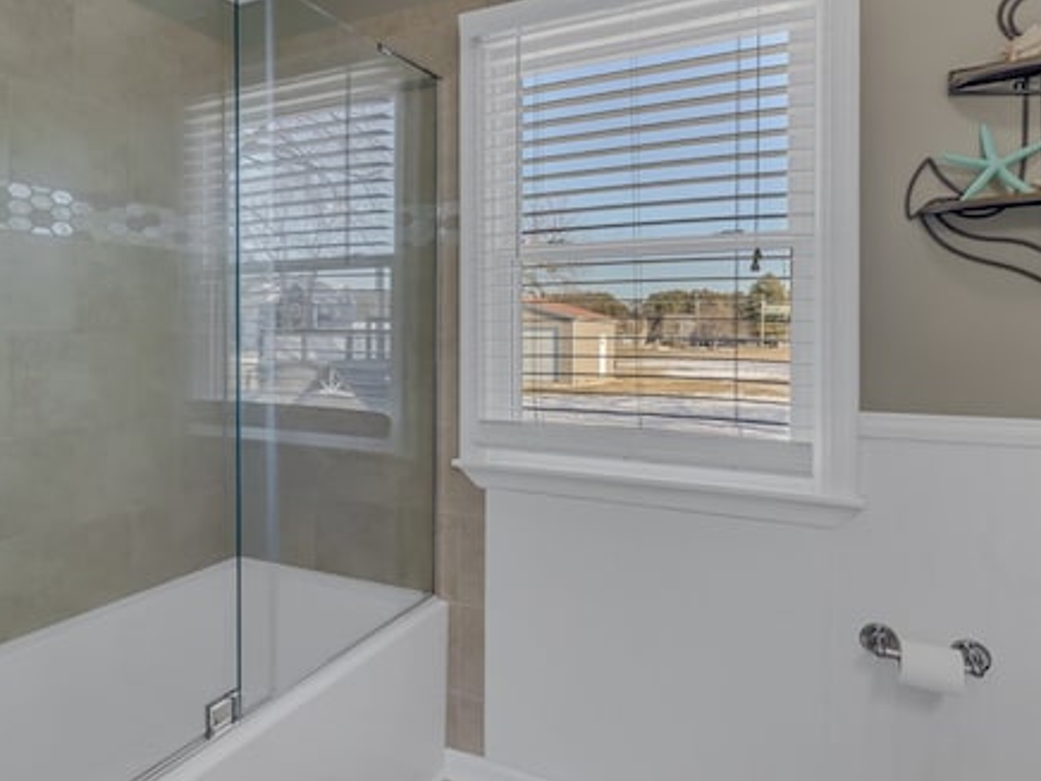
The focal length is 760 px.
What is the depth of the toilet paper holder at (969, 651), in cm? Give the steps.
Edge pixels: (858, 634), (992, 662)
True size ≈ 28.4 cm
Apparent size = √((992 − 858)² + (662 − 634)²) = 137 px
Distance = focal length × true size / apparent size = 760 × 28.4 / 137 = 157.5 cm
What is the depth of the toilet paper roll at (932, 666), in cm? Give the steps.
Edge pixels: (899, 666), (966, 667)
True size ≈ 13.3 cm
Apparent size = √((966 − 899)² + (667 − 666)²) = 67 px
Distance = focal length × true size / apparent size = 760 × 13.3 / 67 = 150.9 cm
